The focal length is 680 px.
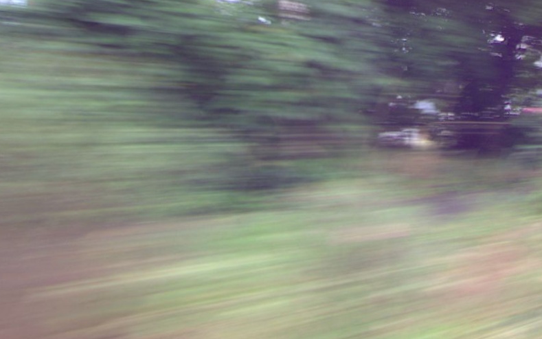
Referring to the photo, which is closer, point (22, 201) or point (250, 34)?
point (22, 201)

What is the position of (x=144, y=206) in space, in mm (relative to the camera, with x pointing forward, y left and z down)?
(6485, 1118, 311)

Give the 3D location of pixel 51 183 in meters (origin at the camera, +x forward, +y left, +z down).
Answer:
(6.41, 1.90, 0.10)

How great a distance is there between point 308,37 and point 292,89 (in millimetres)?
563

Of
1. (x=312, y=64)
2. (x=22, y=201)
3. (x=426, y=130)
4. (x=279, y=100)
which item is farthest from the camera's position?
(x=426, y=130)

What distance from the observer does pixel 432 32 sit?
9.17 m

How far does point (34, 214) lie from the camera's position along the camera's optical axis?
239 inches

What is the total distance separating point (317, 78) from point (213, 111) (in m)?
1.11

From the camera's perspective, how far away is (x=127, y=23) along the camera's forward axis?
6361 mm

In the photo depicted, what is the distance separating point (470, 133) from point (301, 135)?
6.10 metres

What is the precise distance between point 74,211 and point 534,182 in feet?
13.0

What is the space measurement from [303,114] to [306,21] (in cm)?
95

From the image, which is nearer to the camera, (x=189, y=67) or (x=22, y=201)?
(x=22, y=201)

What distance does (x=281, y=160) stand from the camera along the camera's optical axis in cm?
693

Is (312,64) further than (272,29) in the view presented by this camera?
Yes

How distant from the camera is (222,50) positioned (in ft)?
22.1

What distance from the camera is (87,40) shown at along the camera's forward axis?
6.41 meters

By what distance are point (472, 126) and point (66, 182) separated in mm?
7845

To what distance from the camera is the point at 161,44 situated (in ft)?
22.1

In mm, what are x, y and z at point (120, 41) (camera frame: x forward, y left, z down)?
(6481, 1366, -1139)

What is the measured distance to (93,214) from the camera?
644 centimetres

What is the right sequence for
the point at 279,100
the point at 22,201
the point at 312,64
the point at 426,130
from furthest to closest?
the point at 426,130 → the point at 312,64 → the point at 279,100 → the point at 22,201

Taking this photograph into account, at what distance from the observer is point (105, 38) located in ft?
21.3
